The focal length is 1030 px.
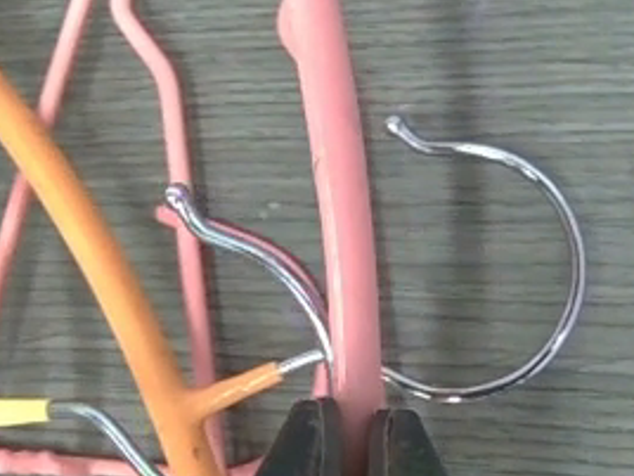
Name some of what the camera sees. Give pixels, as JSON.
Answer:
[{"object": "thick pink hanger", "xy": [318, 34]}]

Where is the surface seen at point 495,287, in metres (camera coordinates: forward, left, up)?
(0.200, -0.036, -0.010)

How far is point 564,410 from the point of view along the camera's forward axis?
194 mm

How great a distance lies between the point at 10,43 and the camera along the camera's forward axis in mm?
242

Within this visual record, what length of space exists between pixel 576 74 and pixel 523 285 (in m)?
0.04

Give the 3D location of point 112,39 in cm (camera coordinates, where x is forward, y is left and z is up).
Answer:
(23.3, 4.5, 4.4)

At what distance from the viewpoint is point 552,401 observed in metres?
0.20

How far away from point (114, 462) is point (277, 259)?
0.194ft

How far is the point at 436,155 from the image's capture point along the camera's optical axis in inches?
8.10

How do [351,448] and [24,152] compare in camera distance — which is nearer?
[351,448]

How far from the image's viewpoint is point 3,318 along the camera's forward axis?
0.24 metres

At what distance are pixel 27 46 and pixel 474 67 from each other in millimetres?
104

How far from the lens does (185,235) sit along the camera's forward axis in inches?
8.76

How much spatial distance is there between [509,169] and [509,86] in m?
0.02

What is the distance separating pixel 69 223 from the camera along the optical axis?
0.21m

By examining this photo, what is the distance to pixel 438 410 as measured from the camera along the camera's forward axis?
0.665ft
